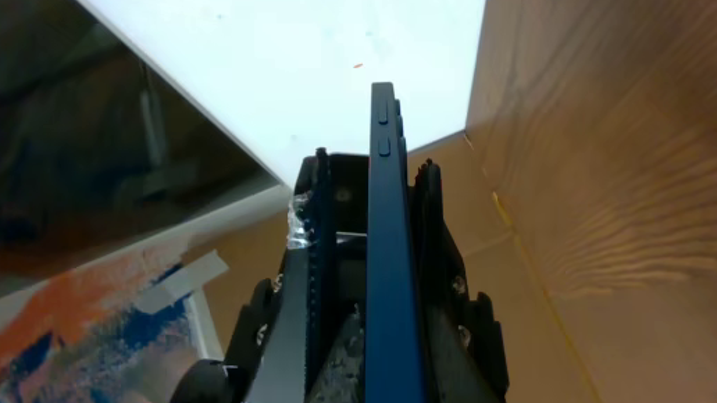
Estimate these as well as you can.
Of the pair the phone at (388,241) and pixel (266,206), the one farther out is pixel (266,206).
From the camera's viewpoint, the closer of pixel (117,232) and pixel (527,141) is pixel (527,141).
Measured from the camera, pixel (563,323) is 0.73 metres away.
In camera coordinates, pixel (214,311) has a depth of 0.83 metres.
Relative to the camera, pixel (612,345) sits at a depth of 0.56 metres.
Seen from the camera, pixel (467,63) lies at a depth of 0.63 metres.
